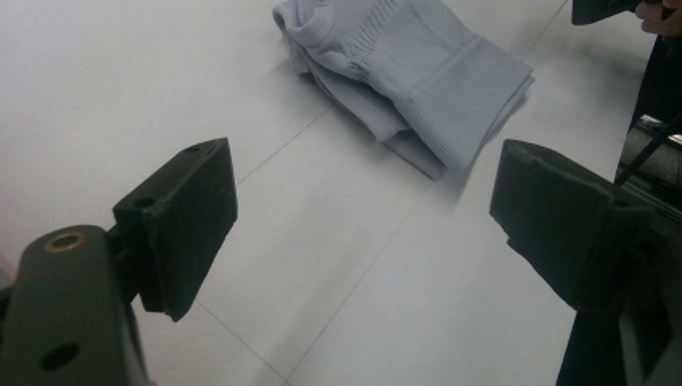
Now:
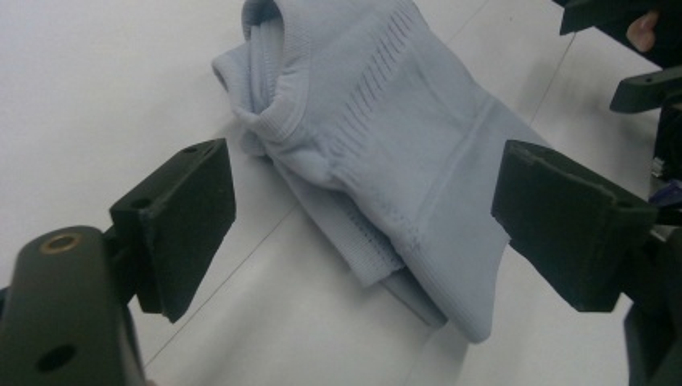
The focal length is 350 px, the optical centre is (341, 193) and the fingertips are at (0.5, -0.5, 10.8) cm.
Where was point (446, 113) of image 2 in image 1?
[437, 38]
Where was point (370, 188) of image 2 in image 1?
[378, 68]
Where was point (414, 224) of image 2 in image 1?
[408, 90]
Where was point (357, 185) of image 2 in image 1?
[369, 66]
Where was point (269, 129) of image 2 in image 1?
[310, 33]
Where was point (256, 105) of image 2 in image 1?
[300, 23]
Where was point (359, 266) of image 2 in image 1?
[373, 124]
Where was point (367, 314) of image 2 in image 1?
[384, 171]
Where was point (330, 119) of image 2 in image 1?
[350, 34]
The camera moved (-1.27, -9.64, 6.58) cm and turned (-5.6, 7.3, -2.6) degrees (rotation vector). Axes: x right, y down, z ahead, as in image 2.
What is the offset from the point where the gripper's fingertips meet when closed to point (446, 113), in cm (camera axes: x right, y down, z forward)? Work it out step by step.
In image 1: (437, 38)
Lens distortion: small
Corrected for the turn = (437, 38) rotated by (5.6, -7.3, 2.6) degrees = (402, 4)
Parallax in y = 4 − 113 = -109 px
Pixels from centre = 4 − 193 = -189 px
Depth = (focal length × move down − pixels from centre × move ahead) / parallax = (350 × (-9.64) − (-189) × 6.58) / (-109) = (-3374 − (-1243.62)) / (-109) = -2130.38 / (-109) = 19.5 cm
Right of the camera = (x − centre x) × depth / focal length = (446 − 341) × 19.5 / 350 = 5.8 cm
Down from the camera = (y − centre y) × depth / focal length = (113 − 193) × 19.5 / 350 = -4.5 cm
From the fingertips = (right, down, depth) − fingertips = (5.8, -4.5, 19.5) − (0.5, -0.5, 10.8) = (5.3, -4.0, 8.7) cm
Between the fingers? no
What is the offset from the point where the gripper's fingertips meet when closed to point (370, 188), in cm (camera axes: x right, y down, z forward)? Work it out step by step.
In image 1: (378, 68)
Lens distortion: small
Corrected for the turn = (378, 68) rotated by (5.6, -7.3, 2.6) degrees = (340, 30)
Parallax in y = 30 − 188 = -158 px
Pixels from centre = 30 − 193 = -163 px
Depth = (focal length × move down − pixels from centre × move ahead) / parallax = (350 × (-9.64) − (-163) × 6.58) / (-158) = (-3374 − (-1072.54)) / (-158) = -2301.46 / (-158) = 14.6 cm
Right of the camera = (x − centre x) × depth / focal length = (370 − 341) × 14.6 / 350 = 1.2 cm
Down from the camera = (y − centre y) × depth / focal length = (188 − 193) × 14.6 / 350 = -0.2 cm
From the fingertips = (right, down, depth) − fingertips = (1.2, -0.2, 14.6) − (0.5, -0.5, 10.8) = (0.7, 0.3, 3.8) cm
Between the fingers? no
